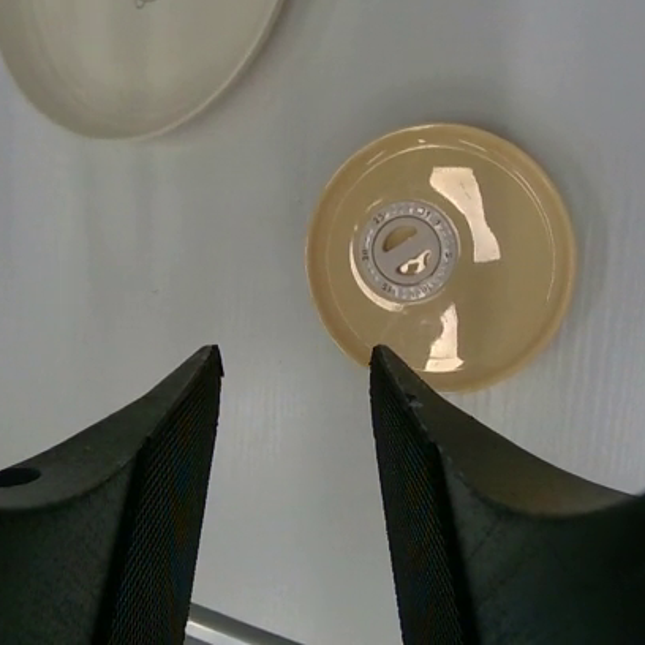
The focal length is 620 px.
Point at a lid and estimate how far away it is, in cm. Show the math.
Position in the image: (441, 250)
Endpoints: (316, 211), (569, 296)
Apparent size = sqrt((569 - 316)^2 + (296 - 211)^2) = 267 px
Physical size ≈ 11.3 cm
Depth = focal length * physical size / apparent size = 620 * 11.3 / 267 = 26.2 cm
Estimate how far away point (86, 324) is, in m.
0.367
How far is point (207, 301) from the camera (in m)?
0.329
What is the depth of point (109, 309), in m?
0.359
